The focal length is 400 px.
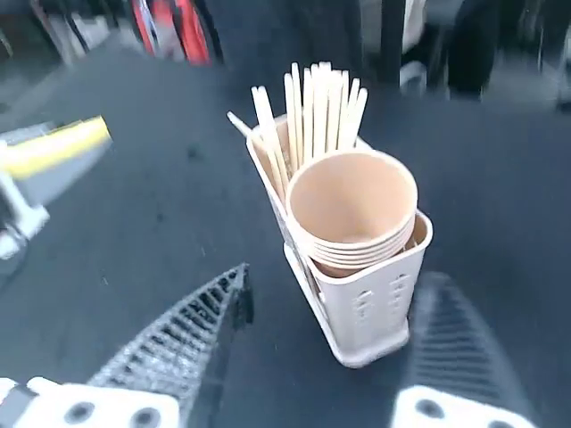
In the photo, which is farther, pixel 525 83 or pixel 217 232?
pixel 525 83

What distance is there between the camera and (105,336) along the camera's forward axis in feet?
1.316

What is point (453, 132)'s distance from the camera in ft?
1.469

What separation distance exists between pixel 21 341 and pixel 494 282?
0.462 meters

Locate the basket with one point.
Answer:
(375, 299)

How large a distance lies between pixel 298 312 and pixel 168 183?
0.778 ft

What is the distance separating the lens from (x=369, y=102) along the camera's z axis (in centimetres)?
50.2

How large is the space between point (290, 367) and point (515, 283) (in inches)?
8.03

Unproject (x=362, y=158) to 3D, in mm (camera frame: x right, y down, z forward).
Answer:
(49, -29, 242)

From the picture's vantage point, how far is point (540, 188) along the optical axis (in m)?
0.389

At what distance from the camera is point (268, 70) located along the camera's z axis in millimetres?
584

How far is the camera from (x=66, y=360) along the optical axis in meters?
0.395

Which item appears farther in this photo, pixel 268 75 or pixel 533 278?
pixel 268 75

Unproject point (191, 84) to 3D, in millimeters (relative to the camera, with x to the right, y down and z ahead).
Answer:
(-133, -181, 604)

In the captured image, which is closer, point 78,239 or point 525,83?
point 78,239

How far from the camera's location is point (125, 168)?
532 millimetres

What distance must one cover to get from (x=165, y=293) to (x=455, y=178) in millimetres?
318

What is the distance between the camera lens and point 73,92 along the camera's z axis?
2.141ft
